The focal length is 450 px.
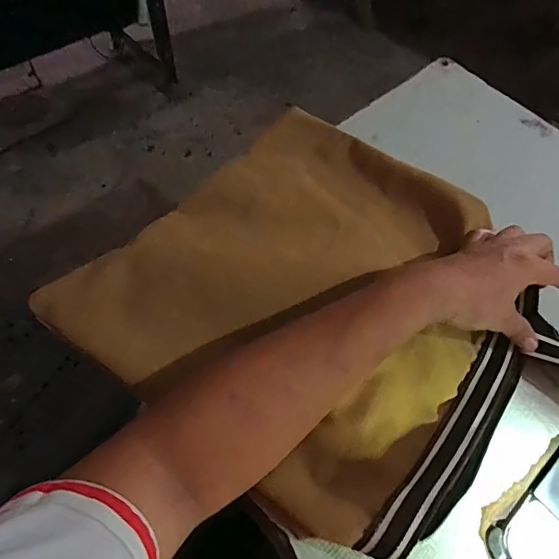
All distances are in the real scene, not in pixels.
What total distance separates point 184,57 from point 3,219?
0.90 metres

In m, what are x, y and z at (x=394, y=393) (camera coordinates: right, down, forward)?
(0.093, 0.092, 0.363)

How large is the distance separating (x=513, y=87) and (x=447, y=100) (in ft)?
5.58

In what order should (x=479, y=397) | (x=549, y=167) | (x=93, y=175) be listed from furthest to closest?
(x=93, y=175) > (x=549, y=167) > (x=479, y=397)

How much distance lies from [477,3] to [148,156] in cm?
144.4

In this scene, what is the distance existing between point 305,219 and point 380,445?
20.8 cm

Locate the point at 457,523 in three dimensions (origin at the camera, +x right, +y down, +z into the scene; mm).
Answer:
(133, 181, 333)

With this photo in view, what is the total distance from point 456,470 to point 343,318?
0.14m

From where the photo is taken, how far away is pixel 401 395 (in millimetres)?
363

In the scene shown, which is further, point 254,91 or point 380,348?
point 254,91

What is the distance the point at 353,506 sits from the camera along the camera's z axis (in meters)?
0.31

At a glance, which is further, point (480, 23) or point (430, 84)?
point (480, 23)

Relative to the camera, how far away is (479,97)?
54.7 centimetres

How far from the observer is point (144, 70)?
1.63 m

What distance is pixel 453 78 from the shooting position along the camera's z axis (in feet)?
1.85

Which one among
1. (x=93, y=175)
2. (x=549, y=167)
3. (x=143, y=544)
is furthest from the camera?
(x=93, y=175)

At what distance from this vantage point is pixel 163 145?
5.318 ft

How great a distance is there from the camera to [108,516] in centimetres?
24.6

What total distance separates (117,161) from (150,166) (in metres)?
0.11

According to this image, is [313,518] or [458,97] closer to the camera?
[313,518]

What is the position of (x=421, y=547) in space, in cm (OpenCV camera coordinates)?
(10.3, 19.4, 32.8)

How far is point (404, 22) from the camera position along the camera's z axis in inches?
72.52

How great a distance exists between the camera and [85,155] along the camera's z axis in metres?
1.48
